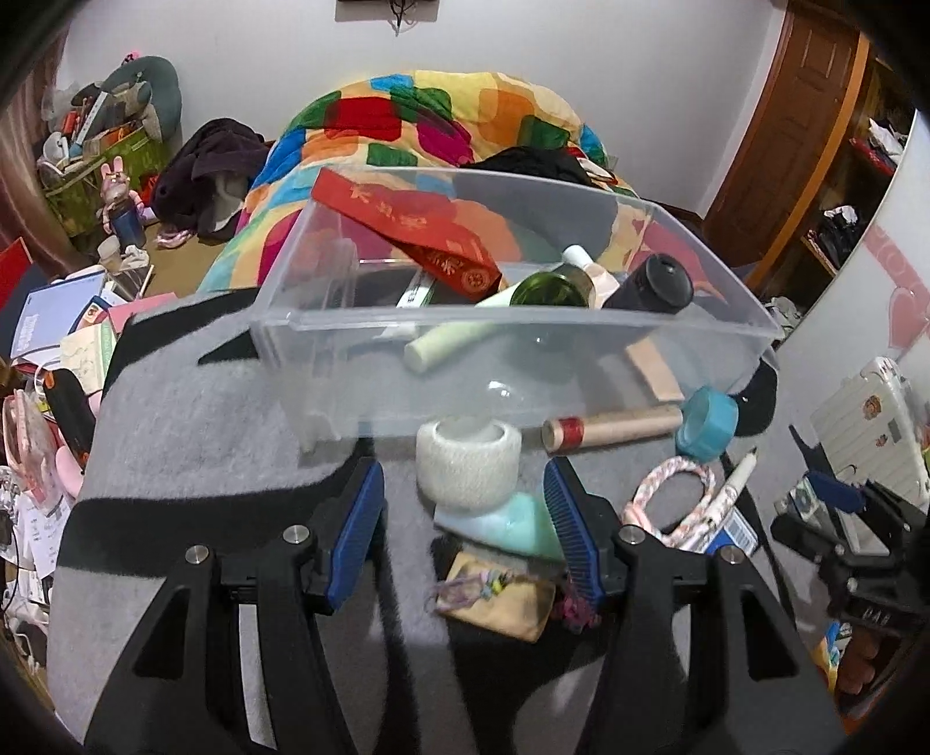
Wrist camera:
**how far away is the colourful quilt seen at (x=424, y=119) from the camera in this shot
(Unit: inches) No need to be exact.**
24 inches.

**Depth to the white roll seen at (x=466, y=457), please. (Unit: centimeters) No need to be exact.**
12 centimeters.

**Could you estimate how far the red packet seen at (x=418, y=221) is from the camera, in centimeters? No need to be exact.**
21 centimeters.

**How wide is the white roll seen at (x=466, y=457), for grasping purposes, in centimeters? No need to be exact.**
4 centimeters.

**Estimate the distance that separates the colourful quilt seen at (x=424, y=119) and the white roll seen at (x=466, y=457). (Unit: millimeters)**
751 millimeters.

